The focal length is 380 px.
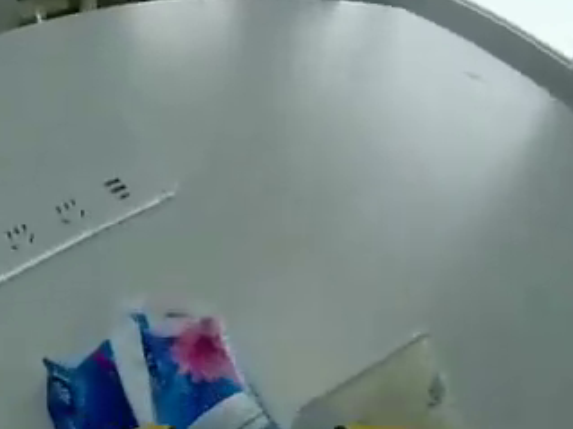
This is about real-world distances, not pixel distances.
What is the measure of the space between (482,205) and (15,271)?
39.5cm

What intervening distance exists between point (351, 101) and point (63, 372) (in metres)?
0.39

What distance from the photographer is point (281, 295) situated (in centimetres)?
23.0

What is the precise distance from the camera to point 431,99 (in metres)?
0.49

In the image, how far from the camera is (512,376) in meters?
0.21

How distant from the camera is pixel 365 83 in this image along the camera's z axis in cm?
47.4

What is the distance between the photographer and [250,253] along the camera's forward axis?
0.815 feet

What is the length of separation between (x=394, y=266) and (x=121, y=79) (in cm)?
35.4

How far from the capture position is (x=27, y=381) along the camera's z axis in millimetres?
160

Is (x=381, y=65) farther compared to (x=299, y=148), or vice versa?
(x=381, y=65)

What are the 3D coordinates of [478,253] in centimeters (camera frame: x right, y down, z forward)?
(16.0, 3.0, 28.8)

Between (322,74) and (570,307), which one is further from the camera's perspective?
(322,74)

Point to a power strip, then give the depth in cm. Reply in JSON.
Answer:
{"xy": [13, 264], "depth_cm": 20.8}

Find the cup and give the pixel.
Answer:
[390, 386]

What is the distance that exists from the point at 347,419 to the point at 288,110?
0.32m

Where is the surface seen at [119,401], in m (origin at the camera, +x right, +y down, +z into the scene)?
(-0.077, 0.085, 0.148)

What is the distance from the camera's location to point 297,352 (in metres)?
0.20

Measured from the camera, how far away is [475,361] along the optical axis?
0.708 feet

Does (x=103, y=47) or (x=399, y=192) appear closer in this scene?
(x=399, y=192)
